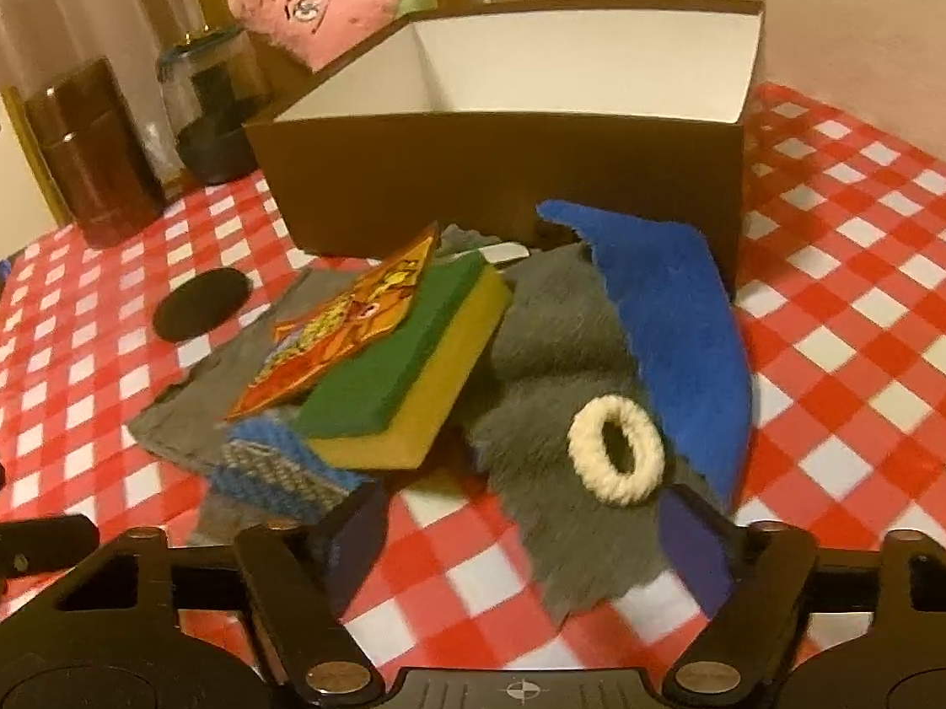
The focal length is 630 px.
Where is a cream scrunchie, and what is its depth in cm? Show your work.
Position in the image: (610, 486)
Edges: (587, 404), (646, 496)
Size in pixels = √((646 - 587)² + (496 - 404)²) = 109 px
Actual size ≈ 4.9 cm
Depth = focal length × actual size / size in pixels = 630 × 4.9 / 109 = 28.3 cm
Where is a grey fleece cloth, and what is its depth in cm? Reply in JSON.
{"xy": [558, 352], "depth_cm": 30.4}
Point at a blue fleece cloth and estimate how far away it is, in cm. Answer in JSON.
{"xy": [661, 281], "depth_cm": 30.1}
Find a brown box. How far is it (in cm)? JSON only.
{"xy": [474, 117], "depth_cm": 33.1}
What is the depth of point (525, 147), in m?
0.333
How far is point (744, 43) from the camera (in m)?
0.452
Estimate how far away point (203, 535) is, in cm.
28.1
